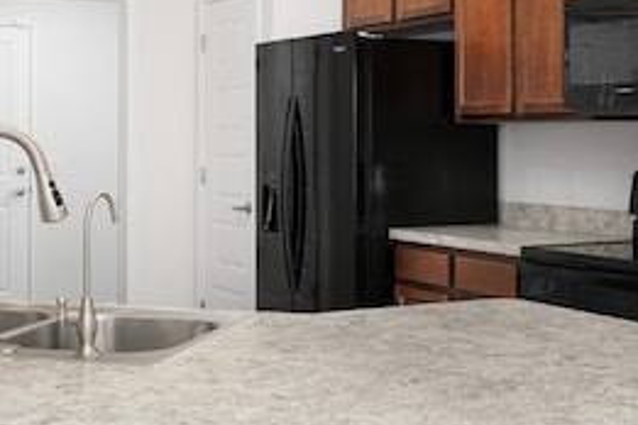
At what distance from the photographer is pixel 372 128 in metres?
4.57

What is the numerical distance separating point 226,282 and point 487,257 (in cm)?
224

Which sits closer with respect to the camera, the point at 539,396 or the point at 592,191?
the point at 539,396

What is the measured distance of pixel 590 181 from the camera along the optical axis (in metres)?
4.44

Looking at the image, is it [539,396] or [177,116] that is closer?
[539,396]

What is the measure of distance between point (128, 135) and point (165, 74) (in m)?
0.42

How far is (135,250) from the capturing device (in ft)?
20.8

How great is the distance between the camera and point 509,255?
4026mm

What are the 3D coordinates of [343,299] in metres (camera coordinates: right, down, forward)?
(0.10, 0.36, 4.72)

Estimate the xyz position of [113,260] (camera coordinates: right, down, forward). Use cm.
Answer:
(-120, 27, 651)

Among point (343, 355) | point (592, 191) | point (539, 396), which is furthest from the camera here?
point (592, 191)

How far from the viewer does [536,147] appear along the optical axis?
4.73m

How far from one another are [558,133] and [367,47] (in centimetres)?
87

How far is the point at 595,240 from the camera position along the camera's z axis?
4214mm

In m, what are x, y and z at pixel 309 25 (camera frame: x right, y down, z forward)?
(-0.05, -0.93, 5.47)

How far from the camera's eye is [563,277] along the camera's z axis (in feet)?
12.0

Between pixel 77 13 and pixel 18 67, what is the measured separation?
0.53 m

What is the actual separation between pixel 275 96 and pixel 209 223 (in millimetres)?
1357

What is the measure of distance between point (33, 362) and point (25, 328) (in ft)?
1.17

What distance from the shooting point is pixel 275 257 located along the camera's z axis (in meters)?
5.15

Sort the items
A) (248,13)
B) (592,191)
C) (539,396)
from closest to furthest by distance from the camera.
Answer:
(539,396) < (592,191) < (248,13)

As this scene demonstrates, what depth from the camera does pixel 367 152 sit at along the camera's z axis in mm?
4581
